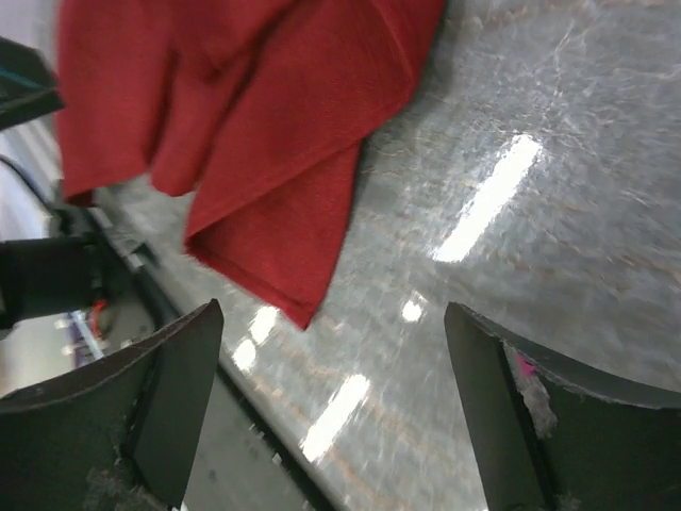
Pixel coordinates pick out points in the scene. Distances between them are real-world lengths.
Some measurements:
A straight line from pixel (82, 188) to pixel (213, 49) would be 19 cm long.
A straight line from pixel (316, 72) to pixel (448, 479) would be 19 cm long.
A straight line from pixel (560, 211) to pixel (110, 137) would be 29 cm long.
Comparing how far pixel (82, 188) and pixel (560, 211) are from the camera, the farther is pixel (82, 188).
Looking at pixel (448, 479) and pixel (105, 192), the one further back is pixel (105, 192).
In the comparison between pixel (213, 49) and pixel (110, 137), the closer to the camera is pixel (213, 49).
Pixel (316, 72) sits 18 cm from the camera.
